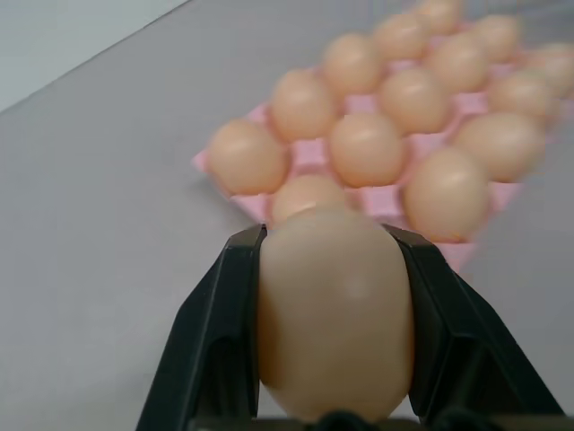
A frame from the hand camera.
(1) Depth of pixel x=273, y=296 from the viewer? No need to be exact.
Solution: It's roughly 7 cm from the lens.
(2) In this picture, how far from the camera is pixel x=495, y=195? No need to be exact.
Solution: Its depth is about 17 cm.
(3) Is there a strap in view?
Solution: Nope.
